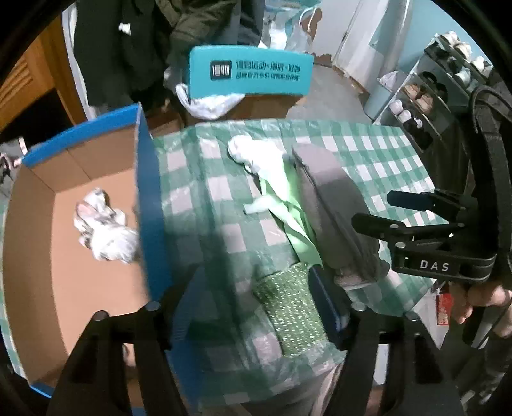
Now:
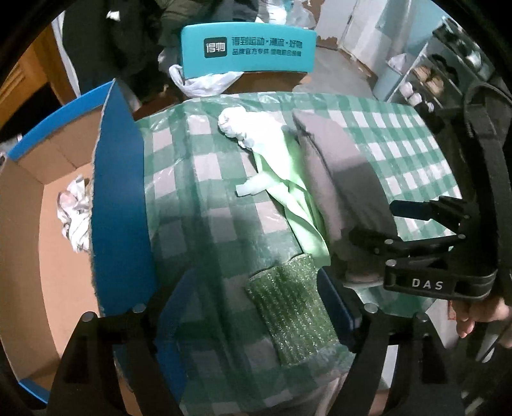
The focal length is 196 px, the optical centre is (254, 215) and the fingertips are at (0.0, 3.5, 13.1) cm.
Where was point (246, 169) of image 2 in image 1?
[252, 190]
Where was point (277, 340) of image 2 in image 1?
[280, 333]
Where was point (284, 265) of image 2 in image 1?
[285, 272]
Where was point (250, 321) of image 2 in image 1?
[258, 318]
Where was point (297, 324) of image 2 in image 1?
[297, 319]
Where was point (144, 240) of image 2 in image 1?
[162, 251]
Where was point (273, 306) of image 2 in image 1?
[277, 305]
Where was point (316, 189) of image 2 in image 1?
[310, 210]
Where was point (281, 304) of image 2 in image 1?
[283, 303]
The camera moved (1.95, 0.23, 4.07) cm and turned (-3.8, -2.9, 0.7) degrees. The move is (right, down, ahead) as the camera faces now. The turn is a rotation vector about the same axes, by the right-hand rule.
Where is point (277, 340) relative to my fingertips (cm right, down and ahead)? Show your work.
In image 1: (280, 333)
Lens distortion: large, but it mostly cancels out here
With the camera's turn undone = (280, 333) rotated by (3.8, 2.9, -0.7) degrees = (290, 316)
Shift in y = 316 - 340 = -24 px
Pixels from centre = 316 - 215 = 101 px
Depth = (focal length * move down - pixels from centre * move ahead) / shift = (196 * 0.23 - 101 * 4.07) / (-24) = (45.08 - 411.07) / (-24) = -365.99 / (-24) = 15.2 cm
Right of the camera ~ 2.1 cm
Down from the camera ~ 11.3 cm
From the fingertips = (right, down, depth) - fingertips = (2.1, 11.3, 15.2) - (0.0, 3.5, 13.1) = (2.1, 7.8, 2.1) cm
Would the fingertips close on that exact spot? no
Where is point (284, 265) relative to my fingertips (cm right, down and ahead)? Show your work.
In image 1: (285, 272)
Lens distortion: small
With the camera's turn undone = (285, 272) rotated by (3.8, 2.9, -0.7) degrees = (295, 258)
Shift in x = 295 - 284 = 11 px
Pixels from centre = 295 - 254 = 41 px
Depth = (focal length * move right - pixels from centre * move ahead) / shift = (196 * 1.95 - 41 * 4.07) / 11 = (382.2 - 166.87) / 11 = 215.33 / 11 = 19.6 cm
Right of the camera ~ 3.1 cm
Down from the camera ~ 5.1 cm
From the fingertips = (right, down, depth) - fingertips = (3.1, 5.1, 19.6) - (0.0, 3.5, 13.1) = (3.1, 1.6, 6.5) cm
Would the fingertips close on that exact spot? no
